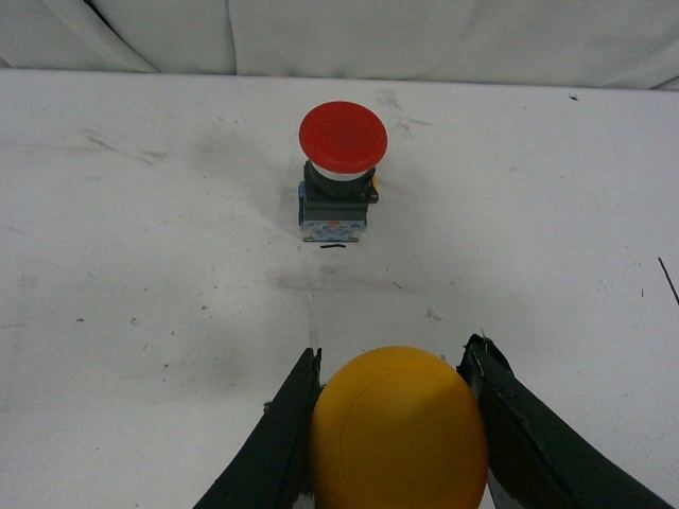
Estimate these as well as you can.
Relative to the camera, is the yellow button @ (x=399, y=429) farther off than point (x=413, y=207)? Yes or no?

No

At what distance from the camera does the red-capped button @ (x=342, y=160) appear? Round it. Don't use digits.

Eighteen centimetres

Determine the distance from point (x=604, y=326) to the yellow button @ (x=399, y=429). Round it. Don't use digits.

Twenty-one centimetres

